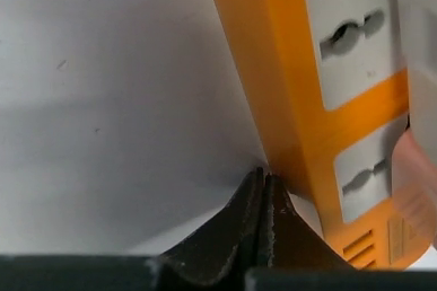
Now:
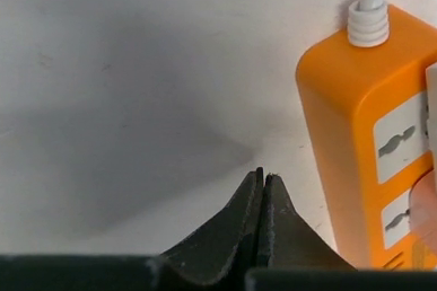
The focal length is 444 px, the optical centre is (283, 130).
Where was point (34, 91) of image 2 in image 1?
out of view
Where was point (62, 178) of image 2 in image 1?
[32, 193]
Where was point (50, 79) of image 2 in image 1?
out of view
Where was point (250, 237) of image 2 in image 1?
on the gripper
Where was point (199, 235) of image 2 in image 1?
on the gripper
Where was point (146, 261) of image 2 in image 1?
on the gripper
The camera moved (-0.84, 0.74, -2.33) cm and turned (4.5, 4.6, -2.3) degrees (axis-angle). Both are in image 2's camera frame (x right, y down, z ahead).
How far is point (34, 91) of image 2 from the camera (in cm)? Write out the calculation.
In image 1: out of view, so can't triangulate
Depth by eye ≈ 10.7 cm
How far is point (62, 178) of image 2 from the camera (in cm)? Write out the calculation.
In image 1: (32, 193)
Lens distortion: small
With the camera's turn undone = (32, 193) rotated by (-4.5, -4.6, 2.3) degrees = (-25, 222)
Disparity in x = -25 - 62 = -87 px
Pixels from centre = -25 - 283 = -308 px
Depth = (focal length * move right - pixels from centre * move ahead) / disparity = (444 * (-0.84) - (-308) * (-2.33)) / (-87) = (-372.96 - 717.64) / (-87) = -1090.6 / (-87) = 12.5 cm
